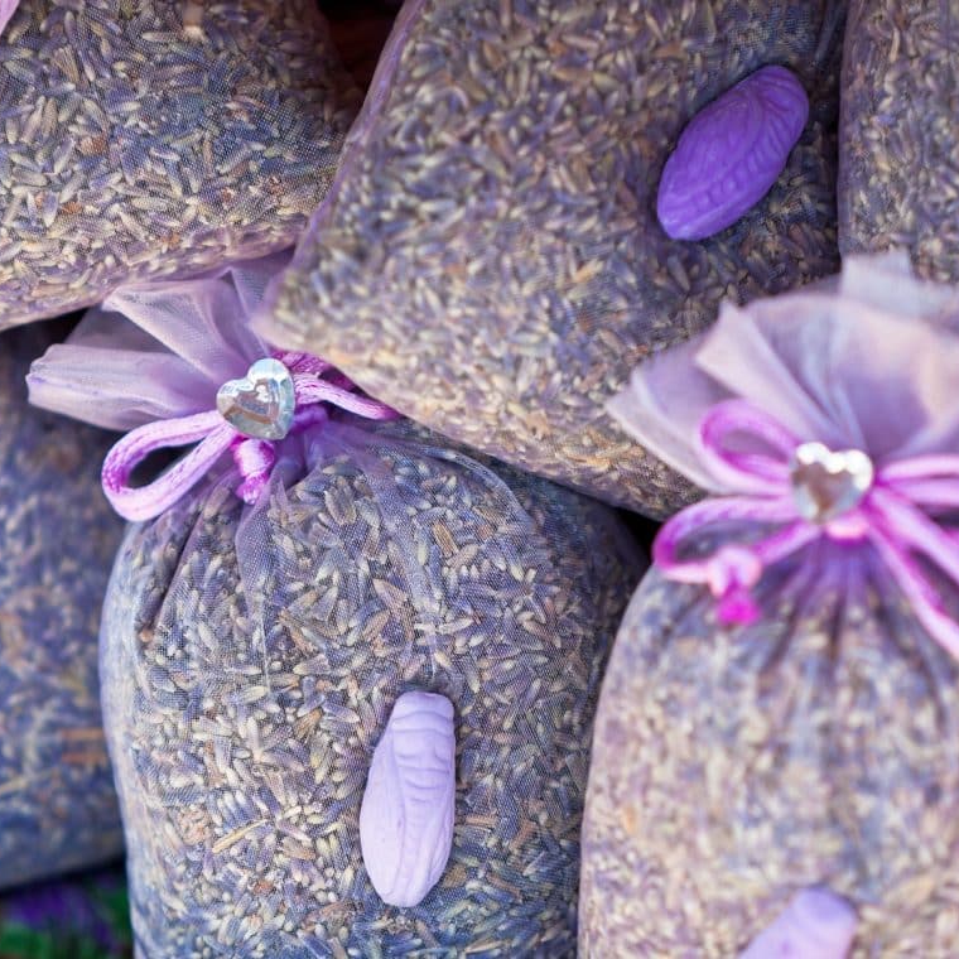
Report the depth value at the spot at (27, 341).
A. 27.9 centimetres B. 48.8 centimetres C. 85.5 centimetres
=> B.
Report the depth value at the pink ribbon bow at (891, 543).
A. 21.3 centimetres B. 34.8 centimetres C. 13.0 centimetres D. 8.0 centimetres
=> B.
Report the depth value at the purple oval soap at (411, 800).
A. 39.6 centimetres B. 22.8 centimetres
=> A.
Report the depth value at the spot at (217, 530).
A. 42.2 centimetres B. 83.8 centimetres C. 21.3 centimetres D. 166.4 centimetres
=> A.
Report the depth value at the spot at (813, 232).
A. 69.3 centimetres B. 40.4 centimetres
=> B.
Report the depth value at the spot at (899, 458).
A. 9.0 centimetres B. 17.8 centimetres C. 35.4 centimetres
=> C.
